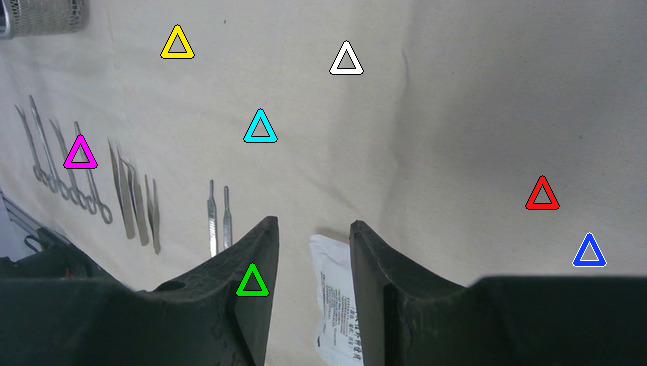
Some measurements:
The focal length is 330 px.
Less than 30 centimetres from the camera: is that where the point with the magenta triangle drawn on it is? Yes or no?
No
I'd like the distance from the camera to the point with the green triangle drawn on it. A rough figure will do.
Its depth is about 9 centimetres.
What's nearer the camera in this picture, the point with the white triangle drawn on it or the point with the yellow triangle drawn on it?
the point with the white triangle drawn on it
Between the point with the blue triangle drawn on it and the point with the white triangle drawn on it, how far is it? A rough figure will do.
My estimate is 15 centimetres.
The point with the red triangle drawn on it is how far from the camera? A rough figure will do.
I'd estimate 15 centimetres.
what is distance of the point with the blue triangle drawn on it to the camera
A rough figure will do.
Close to 15 centimetres.
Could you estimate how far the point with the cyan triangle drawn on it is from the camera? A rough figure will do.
The depth is 24 centimetres.
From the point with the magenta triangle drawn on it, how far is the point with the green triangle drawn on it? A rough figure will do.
My estimate is 46 centimetres.
